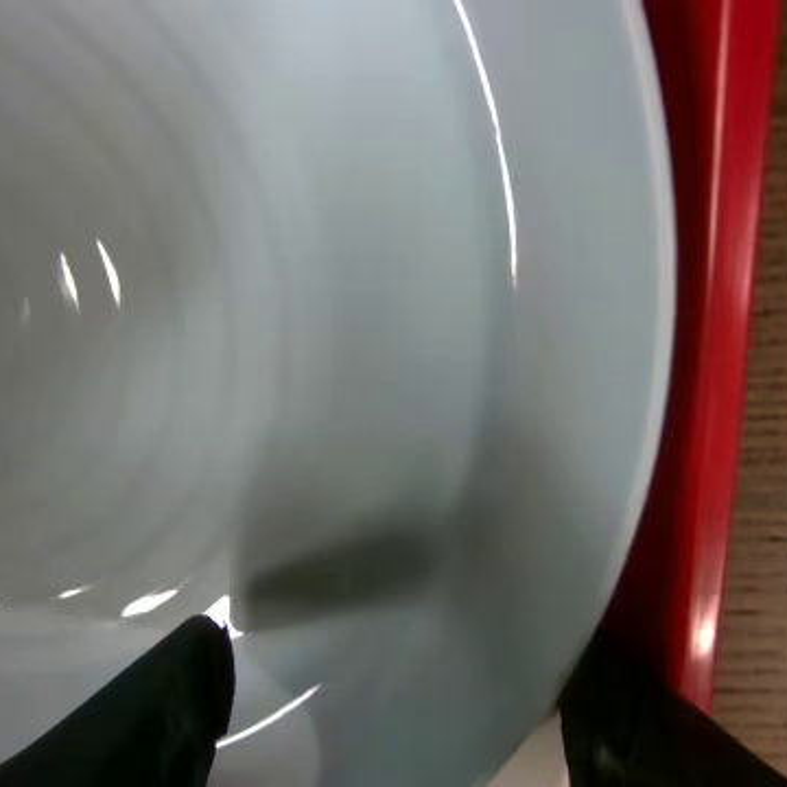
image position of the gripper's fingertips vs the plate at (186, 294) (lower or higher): lower
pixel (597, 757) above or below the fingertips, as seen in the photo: below
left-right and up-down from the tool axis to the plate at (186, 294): left 27 mm; up 44 mm
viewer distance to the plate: 93 mm
